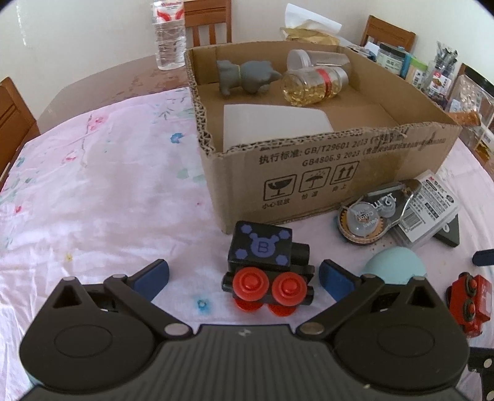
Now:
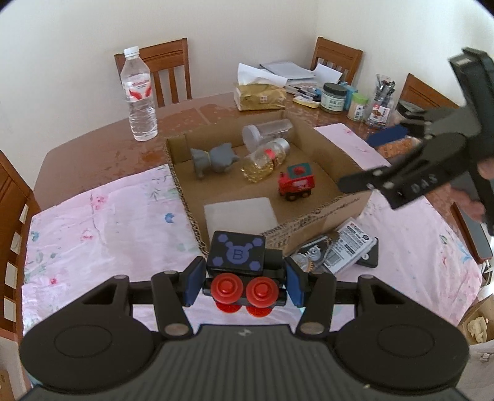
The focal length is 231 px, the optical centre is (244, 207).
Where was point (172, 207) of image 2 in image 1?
[184, 127]
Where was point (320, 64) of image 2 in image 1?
[370, 42]
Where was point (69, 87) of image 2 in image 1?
[101, 37]
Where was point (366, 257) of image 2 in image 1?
[447, 229]
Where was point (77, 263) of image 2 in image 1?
[48, 188]
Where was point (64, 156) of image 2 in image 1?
[78, 88]
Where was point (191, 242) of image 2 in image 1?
[198, 168]
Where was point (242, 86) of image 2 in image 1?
[290, 29]
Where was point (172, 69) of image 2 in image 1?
[213, 26]
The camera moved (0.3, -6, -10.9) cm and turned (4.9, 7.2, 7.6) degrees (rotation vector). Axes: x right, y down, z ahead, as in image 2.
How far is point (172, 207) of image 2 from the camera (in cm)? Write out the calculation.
In image 1: (184, 127)
Lens distortion: too large to triangulate
Estimated depth ≈ 35.2 cm
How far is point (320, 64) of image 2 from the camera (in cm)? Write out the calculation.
In image 1: (370, 42)
Lens distortion: too large to triangulate
Estimated depth ≈ 125.9 cm
